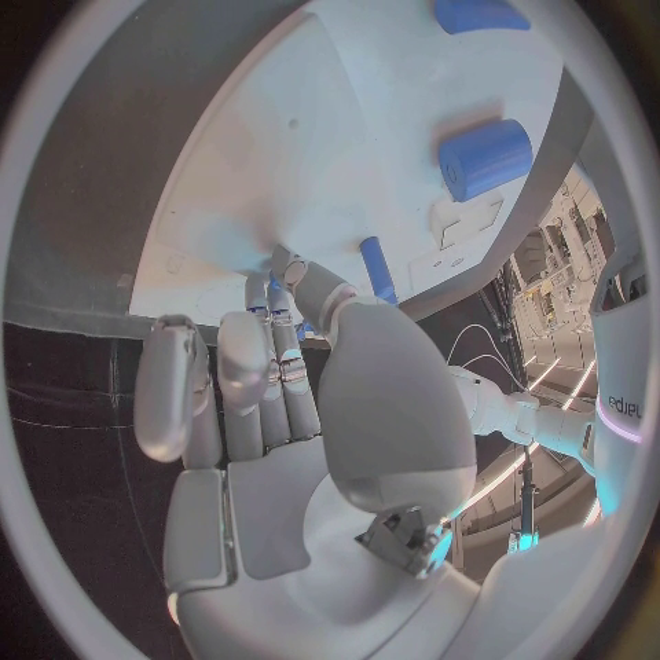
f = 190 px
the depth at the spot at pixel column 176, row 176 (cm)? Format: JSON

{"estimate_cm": 6.4}

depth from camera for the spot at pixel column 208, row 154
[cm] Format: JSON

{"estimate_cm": 6.3}

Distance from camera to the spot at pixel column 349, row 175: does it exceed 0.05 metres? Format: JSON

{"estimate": true}

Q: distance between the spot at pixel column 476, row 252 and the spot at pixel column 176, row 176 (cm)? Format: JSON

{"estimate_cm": 36.8}

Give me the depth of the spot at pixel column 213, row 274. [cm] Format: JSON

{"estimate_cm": 14.2}

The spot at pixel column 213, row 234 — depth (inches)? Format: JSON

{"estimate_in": 4.1}

